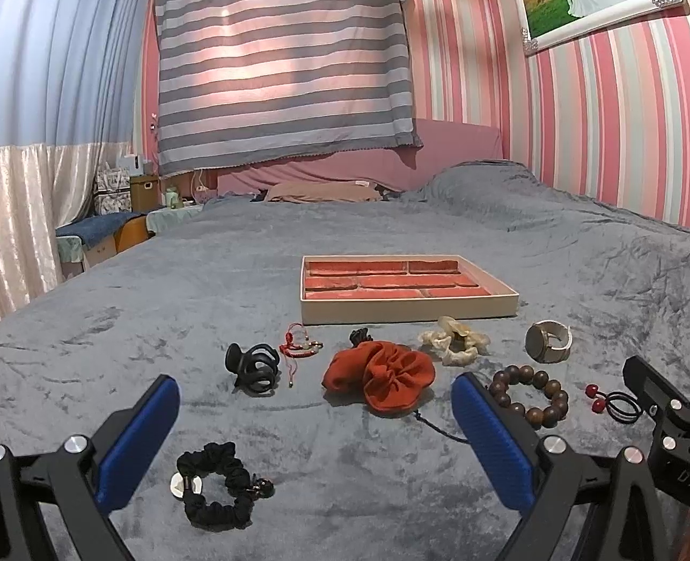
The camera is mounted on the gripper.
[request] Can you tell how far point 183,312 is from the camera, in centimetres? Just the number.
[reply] 46.0
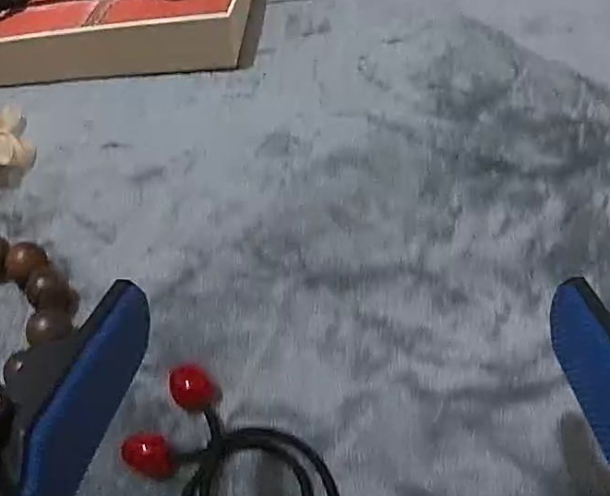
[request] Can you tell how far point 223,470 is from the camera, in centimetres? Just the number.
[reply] 17.3
